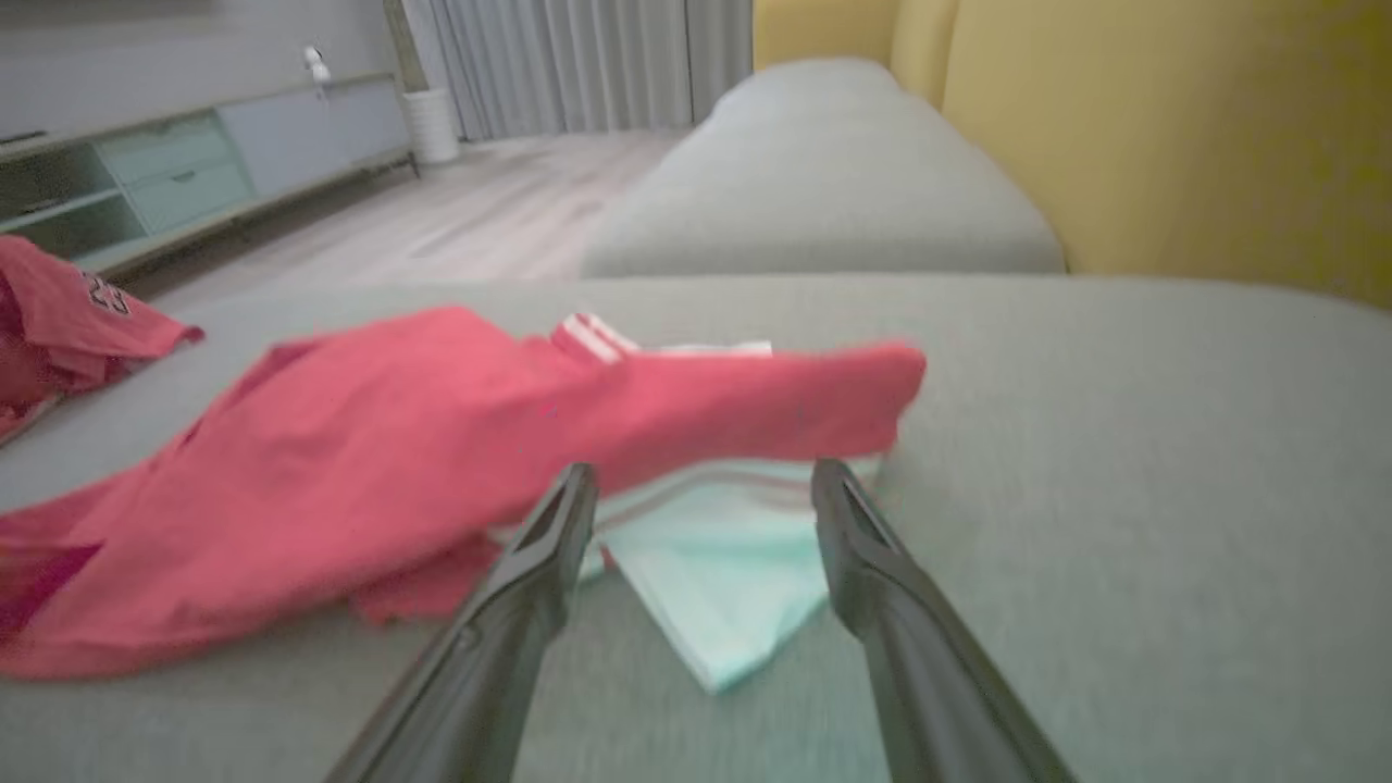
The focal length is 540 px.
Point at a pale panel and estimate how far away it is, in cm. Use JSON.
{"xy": [717, 587], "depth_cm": 17.5}
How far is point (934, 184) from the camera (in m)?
0.641
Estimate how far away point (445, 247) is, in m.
1.812
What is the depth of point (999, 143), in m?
0.848
